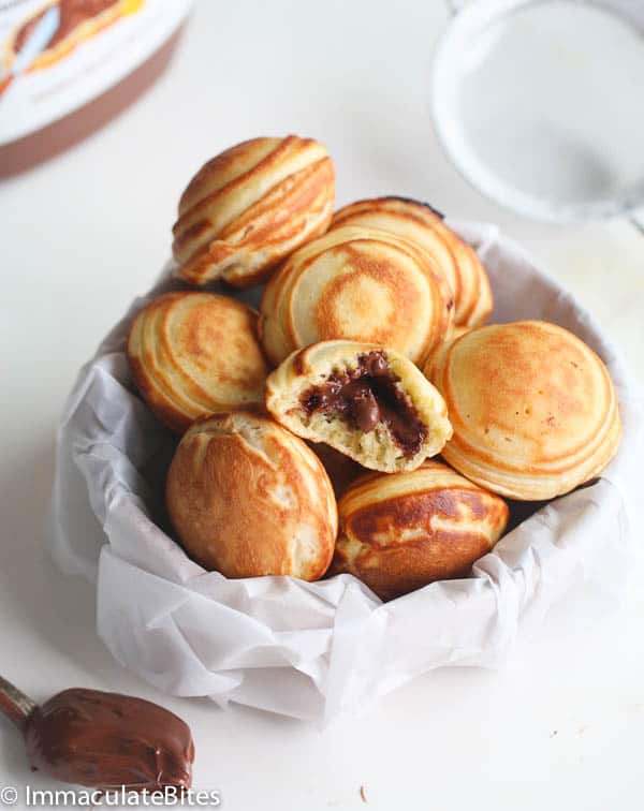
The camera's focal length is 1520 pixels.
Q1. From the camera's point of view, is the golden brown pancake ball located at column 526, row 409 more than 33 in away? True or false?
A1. False.

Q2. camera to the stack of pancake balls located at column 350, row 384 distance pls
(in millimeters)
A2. 377 mm.

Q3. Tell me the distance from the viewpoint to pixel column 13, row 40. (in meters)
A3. 0.47 m.

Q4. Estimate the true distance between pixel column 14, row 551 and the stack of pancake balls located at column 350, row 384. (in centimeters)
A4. 12 cm.

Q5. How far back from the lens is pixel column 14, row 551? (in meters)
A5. 0.43 m.

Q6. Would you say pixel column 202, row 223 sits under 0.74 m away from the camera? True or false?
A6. True.

